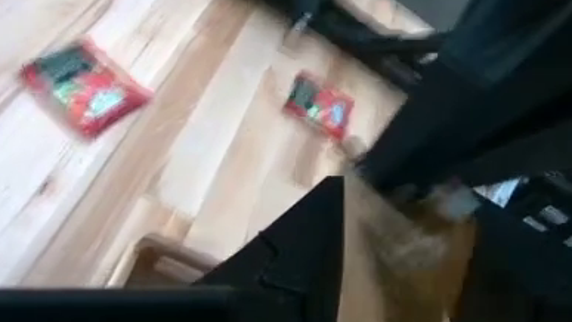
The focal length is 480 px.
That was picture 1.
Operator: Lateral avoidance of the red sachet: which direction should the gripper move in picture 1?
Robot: right
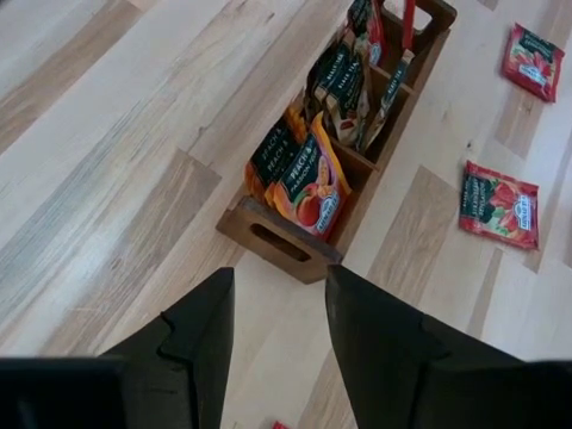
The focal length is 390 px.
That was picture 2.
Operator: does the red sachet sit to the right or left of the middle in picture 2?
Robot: right
